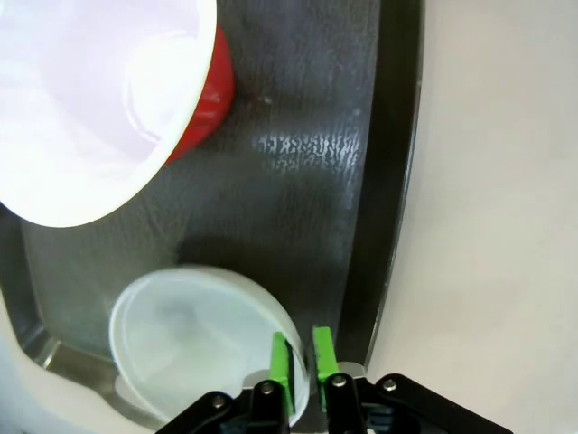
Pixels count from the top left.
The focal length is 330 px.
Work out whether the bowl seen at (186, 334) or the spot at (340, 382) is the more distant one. The bowl seen at (186, 334)
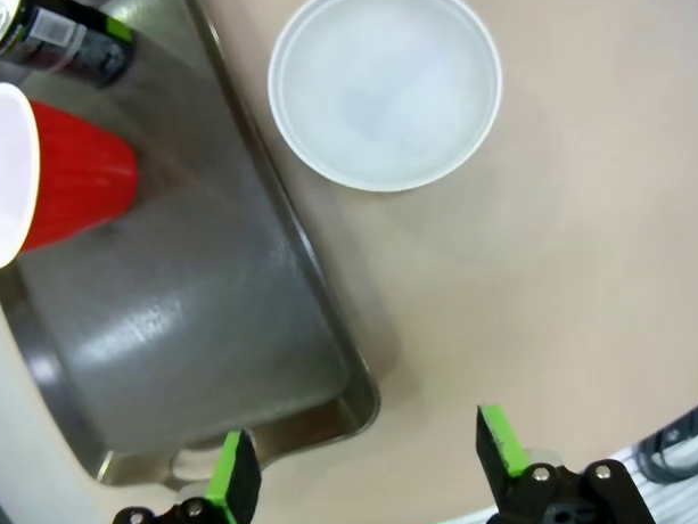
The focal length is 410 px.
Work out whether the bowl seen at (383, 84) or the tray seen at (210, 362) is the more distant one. The tray
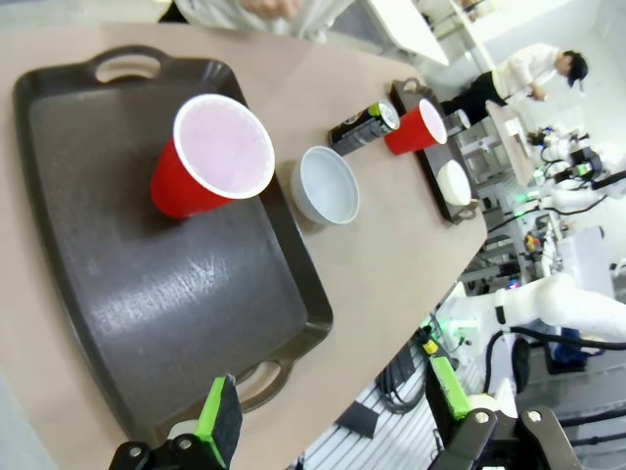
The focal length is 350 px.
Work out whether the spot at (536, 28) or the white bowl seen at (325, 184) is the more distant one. The spot at (536, 28)
